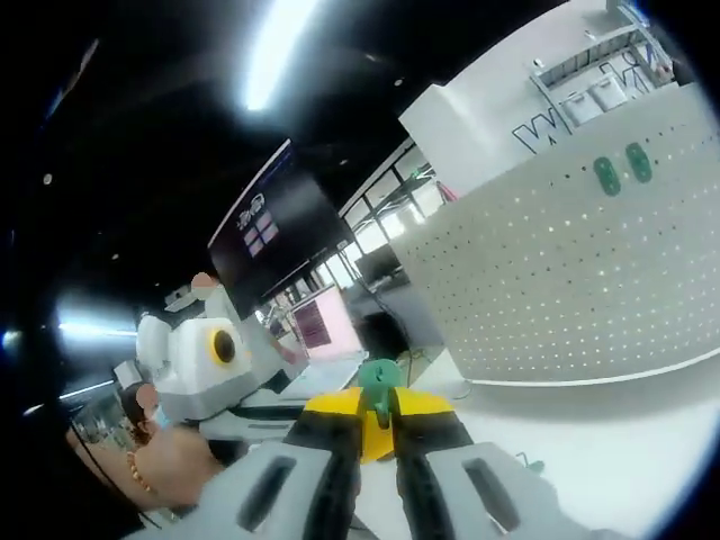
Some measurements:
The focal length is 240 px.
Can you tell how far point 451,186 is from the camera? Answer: Approx. 260 cm.
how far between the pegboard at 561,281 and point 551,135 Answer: Approx. 252 cm.
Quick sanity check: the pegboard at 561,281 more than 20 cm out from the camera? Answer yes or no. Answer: Yes.
